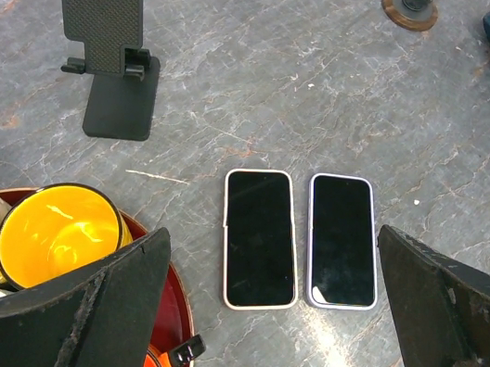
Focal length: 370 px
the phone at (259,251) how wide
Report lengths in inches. 2.9 in
